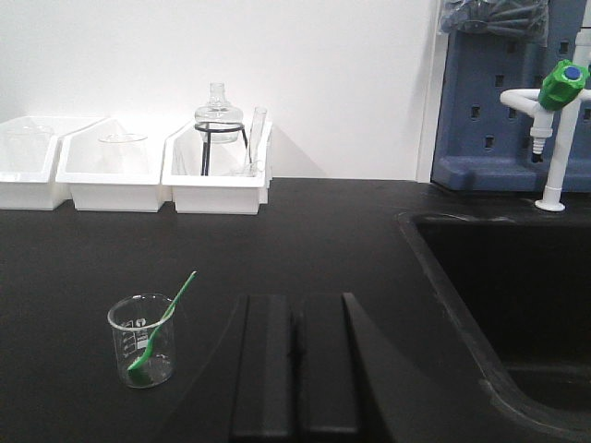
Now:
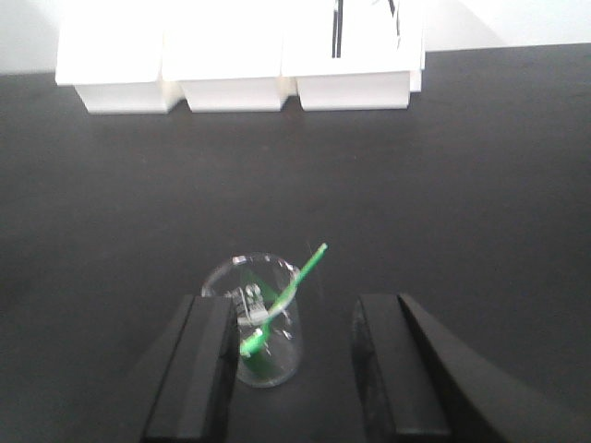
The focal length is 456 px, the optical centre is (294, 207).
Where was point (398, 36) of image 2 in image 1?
[250, 163]
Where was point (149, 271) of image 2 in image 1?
[44, 327]
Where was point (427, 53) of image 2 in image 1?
[273, 178]
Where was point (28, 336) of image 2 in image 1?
out of view
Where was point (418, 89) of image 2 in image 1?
[265, 201]
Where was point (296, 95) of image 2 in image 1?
[171, 201]
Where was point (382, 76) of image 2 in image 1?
[239, 190]
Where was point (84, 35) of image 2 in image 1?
out of view
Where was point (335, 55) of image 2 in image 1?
[204, 174]
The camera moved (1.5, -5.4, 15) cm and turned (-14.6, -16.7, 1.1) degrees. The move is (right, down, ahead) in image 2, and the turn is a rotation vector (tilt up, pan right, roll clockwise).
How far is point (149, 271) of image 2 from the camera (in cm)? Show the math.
In image 1: (44, 327)
Lens distortion: small
Without the rotation = (44, 327) rotated by (14.6, 16.7, -1.1) degrees = (203, 204)
Parallax in y = 204 − 271 = -67 px
Pixels from centre = 204 − 207 = -3 px
Depth = (focal length × move down − pixels from centre × move ahead) ÷ parallax = (456 × (-5.4) − (-3) × 15) ÷ (-67) = (-2462.4 − (-45)) ÷ (-67) = -2417.4 ÷ (-67) = 36.1 cm
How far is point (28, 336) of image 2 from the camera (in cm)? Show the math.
In image 1: out of view, so can't triangulate
Depth by eye ≈ 31.5 cm
